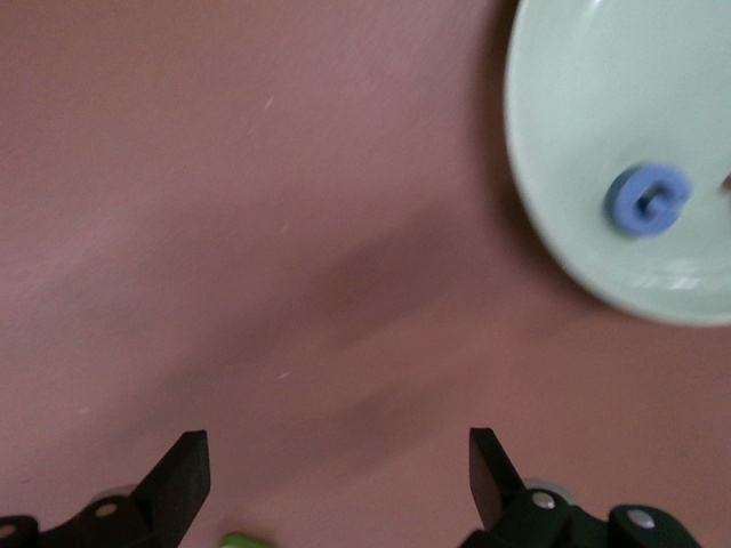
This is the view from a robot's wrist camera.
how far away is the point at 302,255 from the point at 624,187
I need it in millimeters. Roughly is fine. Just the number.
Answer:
144
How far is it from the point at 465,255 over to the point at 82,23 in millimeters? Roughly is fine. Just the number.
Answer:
182
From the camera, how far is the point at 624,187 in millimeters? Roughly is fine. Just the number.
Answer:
190
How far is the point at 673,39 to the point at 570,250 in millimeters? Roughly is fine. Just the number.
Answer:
96
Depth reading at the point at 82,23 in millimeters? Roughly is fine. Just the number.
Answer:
171
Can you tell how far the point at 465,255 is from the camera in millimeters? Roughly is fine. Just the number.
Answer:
203
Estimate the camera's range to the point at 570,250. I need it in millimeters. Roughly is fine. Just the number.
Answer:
183
